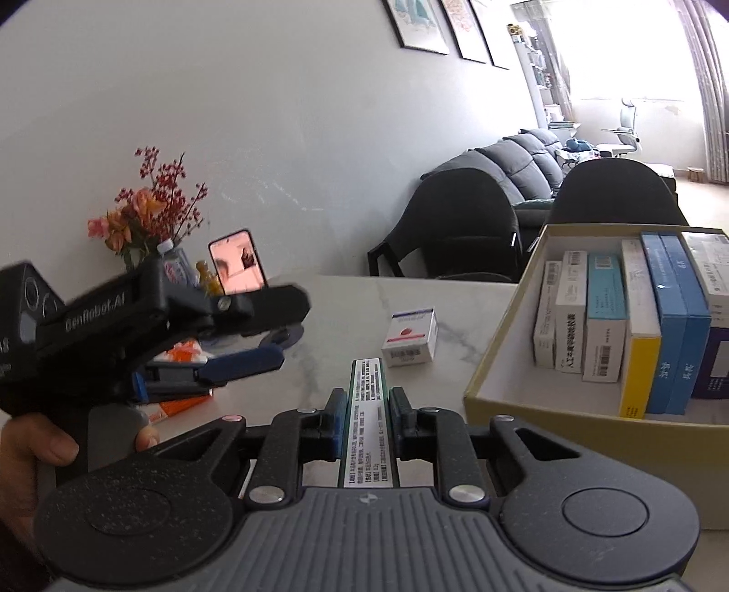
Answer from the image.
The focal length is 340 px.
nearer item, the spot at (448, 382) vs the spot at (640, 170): The spot at (448, 382).
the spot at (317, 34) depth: 0.89 m.
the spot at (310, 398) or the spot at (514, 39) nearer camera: The spot at (310, 398).
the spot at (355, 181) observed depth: 1.12 m.
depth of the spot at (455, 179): 1.10 m.
